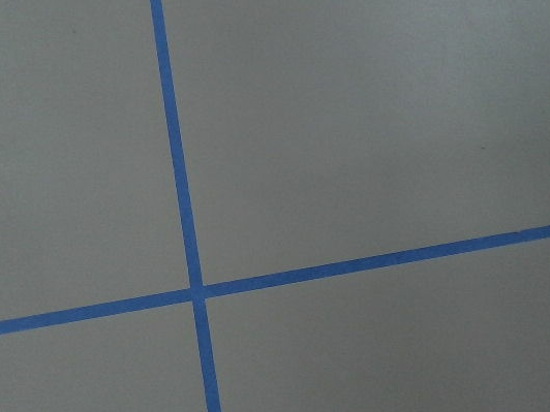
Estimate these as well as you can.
**Question:** what depth is pixel (263, 214) at
[centimetres] No need to be exact.
**Answer:** 40

**Question:** what depth is pixel (457, 251) at
[centimetres] No need to be exact.
**Answer:** 40

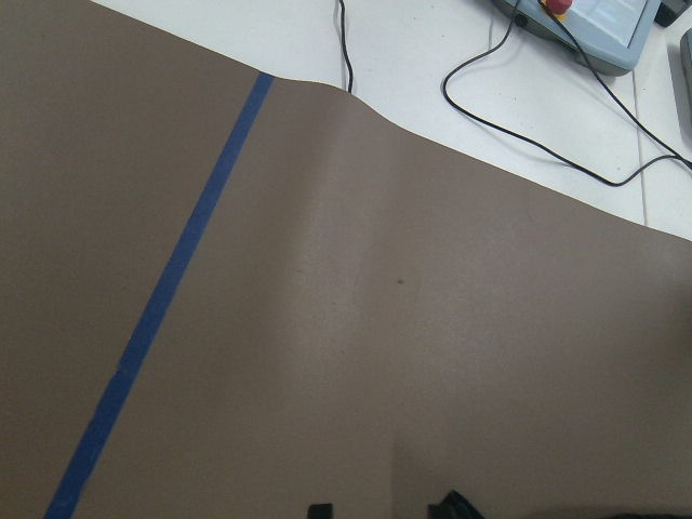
**Question:** what depth is pixel (449, 140) at
[centimetres] No need to be exact.
**Answer:** 51

**Question:** what depth is pixel (452, 424) at
[centimetres] No need to be exact.
**Answer:** 27

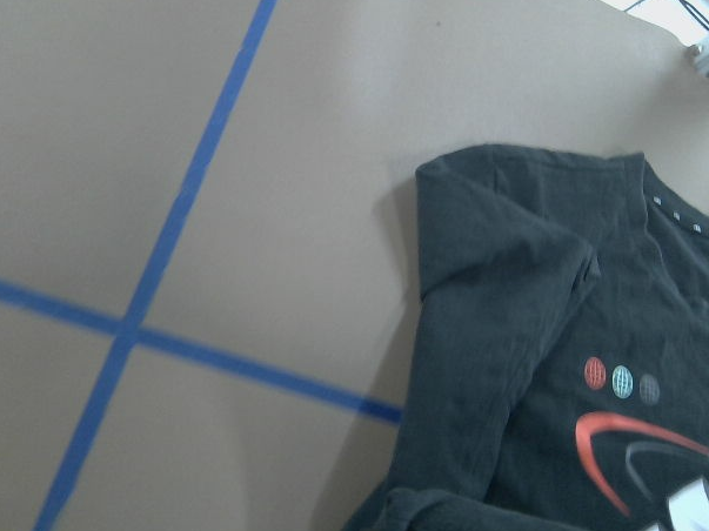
**Question:** what depth is pixel (671, 326) at
[centimetres] No need to be exact.
**Answer:** 40

**Question:** what depth is pixel (141, 338) at
[centimetres] No need to be exact.
**Answer:** 28

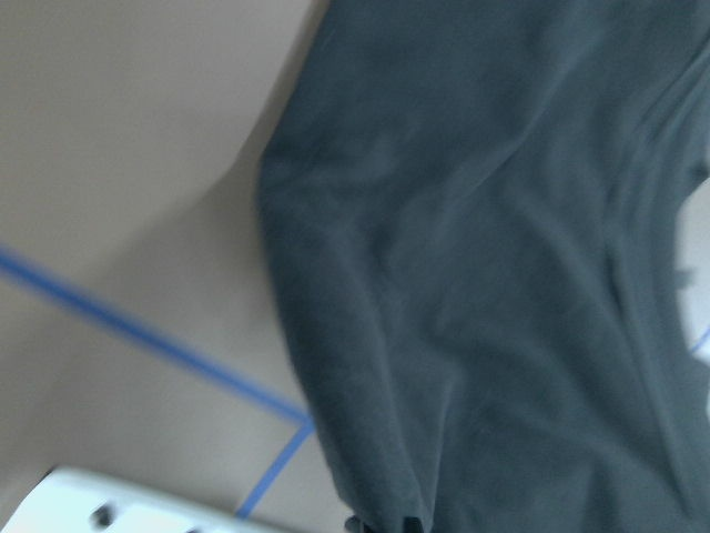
**Question:** what depth is pixel (66, 240) at
[centimetres] No need to be exact.
**Answer:** 23

**Question:** what depth is pixel (264, 161) at
[centimetres] No need to be exact.
**Answer:** 26

